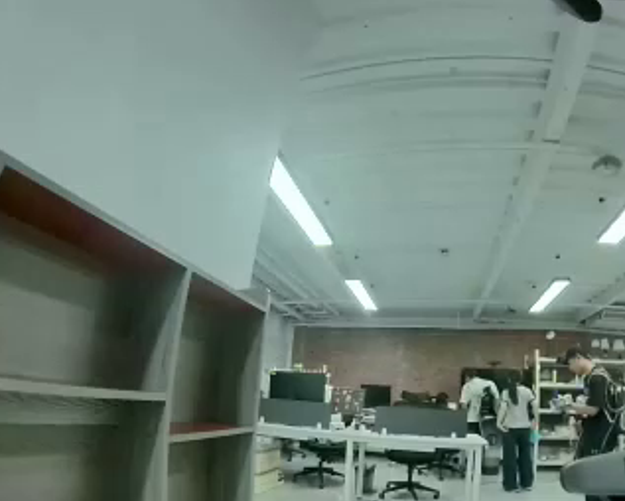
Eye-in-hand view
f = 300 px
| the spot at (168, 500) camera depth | 45 cm |
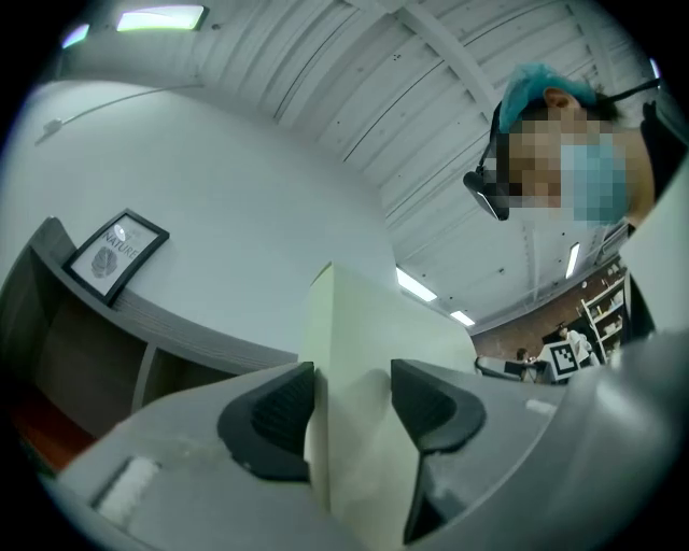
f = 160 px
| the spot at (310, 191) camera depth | 69 cm |
